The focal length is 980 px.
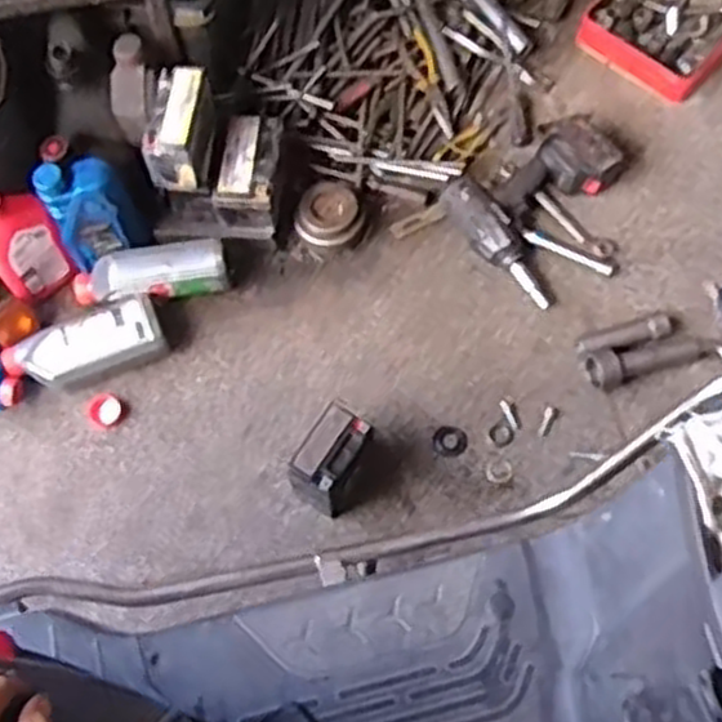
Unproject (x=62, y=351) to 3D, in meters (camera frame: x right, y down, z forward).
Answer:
(-0.431, -0.014, 1.387)

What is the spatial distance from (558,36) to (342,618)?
1088 millimetres

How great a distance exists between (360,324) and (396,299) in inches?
2.65

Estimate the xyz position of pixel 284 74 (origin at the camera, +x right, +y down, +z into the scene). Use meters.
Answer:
(-0.122, -0.457, 1.544)

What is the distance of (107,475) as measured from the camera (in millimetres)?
1376

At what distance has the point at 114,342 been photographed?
1399 mm

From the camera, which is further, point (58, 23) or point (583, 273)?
point (583, 273)

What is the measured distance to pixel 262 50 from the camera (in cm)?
157.0

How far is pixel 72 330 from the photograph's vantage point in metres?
1.387

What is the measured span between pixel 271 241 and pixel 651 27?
0.717 meters

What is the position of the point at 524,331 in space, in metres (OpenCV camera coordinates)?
(0.238, -0.043, 1.447)

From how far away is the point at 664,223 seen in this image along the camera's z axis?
4.918ft

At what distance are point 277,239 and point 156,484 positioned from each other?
1.380 feet

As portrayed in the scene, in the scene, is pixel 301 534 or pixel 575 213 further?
pixel 575 213

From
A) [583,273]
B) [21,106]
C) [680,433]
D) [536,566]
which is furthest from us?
[583,273]

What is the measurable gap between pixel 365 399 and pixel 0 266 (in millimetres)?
556

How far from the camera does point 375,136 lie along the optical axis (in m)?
1.546

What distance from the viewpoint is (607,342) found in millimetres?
1415

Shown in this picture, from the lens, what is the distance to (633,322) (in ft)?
4.666

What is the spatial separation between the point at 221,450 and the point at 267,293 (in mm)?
257

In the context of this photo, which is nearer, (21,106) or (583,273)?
(21,106)

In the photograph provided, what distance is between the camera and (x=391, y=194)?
4.961 feet

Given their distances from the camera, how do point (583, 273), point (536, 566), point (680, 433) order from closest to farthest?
point (680, 433)
point (536, 566)
point (583, 273)
